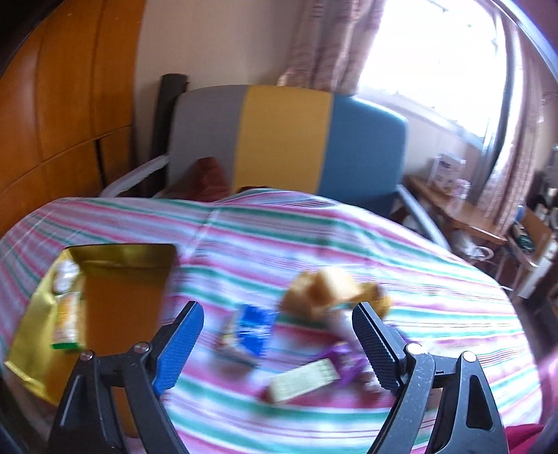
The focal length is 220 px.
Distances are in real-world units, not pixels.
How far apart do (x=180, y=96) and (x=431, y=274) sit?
1.140 meters

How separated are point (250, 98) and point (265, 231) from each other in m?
0.677

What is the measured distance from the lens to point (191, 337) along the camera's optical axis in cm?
9.5

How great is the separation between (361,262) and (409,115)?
964 millimetres

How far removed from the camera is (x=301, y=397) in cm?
20.1

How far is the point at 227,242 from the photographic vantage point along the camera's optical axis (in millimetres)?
405

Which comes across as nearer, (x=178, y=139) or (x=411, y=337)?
(x=411, y=337)

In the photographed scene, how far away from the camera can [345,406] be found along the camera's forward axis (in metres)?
0.192

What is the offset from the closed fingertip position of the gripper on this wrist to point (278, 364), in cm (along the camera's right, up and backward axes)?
(0.0, -11.1, -10.5)

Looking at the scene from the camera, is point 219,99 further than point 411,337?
Yes

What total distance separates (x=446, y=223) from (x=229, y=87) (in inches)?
43.64

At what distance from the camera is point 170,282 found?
272mm

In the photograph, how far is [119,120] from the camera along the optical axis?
78.9 cm

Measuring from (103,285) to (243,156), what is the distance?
2.481 ft

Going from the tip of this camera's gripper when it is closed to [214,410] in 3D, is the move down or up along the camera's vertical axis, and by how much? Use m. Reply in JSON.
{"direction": "down", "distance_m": 0.144}

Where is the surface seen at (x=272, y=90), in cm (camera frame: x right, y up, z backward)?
(-2.0, 64.5, -73.8)

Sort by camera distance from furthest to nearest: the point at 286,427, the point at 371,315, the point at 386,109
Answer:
1. the point at 386,109
2. the point at 286,427
3. the point at 371,315

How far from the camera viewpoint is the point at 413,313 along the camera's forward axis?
308 mm

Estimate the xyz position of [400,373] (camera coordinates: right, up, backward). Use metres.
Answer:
(0.046, -0.049, -0.061)

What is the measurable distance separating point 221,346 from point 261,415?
0.316 ft

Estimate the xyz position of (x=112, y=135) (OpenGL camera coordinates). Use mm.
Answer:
(-897, 589, -794)

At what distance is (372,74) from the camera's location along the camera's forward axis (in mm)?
690

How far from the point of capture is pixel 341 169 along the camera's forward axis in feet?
2.776

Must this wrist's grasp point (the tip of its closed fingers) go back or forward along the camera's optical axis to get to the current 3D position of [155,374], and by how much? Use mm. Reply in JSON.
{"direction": "back", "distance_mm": 71}

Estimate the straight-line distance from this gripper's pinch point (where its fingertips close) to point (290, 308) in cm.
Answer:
18.6

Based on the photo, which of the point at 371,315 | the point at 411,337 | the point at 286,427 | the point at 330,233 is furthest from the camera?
the point at 330,233
